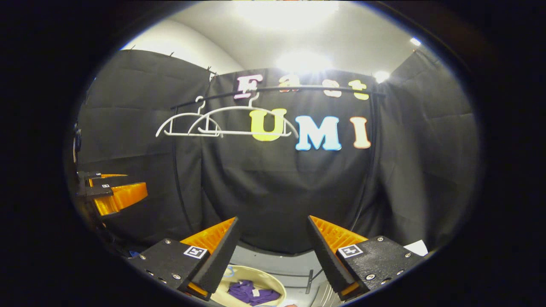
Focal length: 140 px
| depth to the spot at (293, 137) | 0.984 metres |
| d(the spot at (388, 123), the spot at (312, 178)) | 0.790 metres |
| true distance the spot at (161, 144) to the spot at (206, 191) | 0.582 metres |
| the spot at (161, 144) distance to camera | 0.687 metres |
| viewer distance to the spot at (312, 178) | 0.921 metres |
| the spot at (180, 172) z-depth | 0.831 metres |
